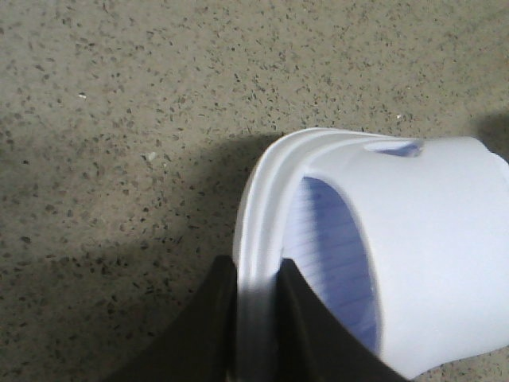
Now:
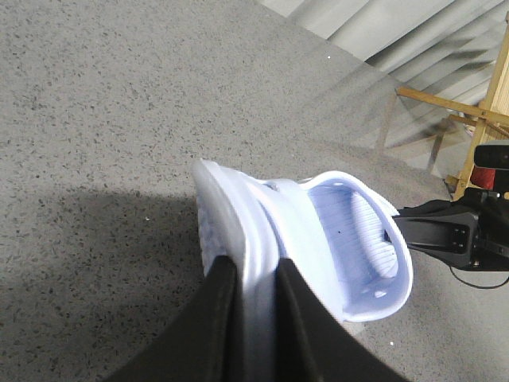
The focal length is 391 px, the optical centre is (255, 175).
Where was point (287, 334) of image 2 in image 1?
on the gripper
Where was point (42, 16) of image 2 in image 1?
out of view
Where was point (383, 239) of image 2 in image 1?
out of view
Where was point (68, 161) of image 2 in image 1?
[261, 36]
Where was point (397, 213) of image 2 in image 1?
out of view
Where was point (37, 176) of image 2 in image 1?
[232, 48]
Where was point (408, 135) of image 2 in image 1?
out of view
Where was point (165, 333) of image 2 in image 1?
on the gripper
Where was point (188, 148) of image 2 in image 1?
[383, 34]
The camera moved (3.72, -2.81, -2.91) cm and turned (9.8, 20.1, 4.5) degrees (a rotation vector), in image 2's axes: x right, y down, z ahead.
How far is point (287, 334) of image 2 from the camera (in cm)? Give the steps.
Match in image 1: it moves with the camera, so can't triangulate
Depth by eye ≈ 8.6 cm
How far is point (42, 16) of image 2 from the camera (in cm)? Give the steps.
Match in image 1: out of view, so can't triangulate
Depth by eye ≈ 28.1 cm
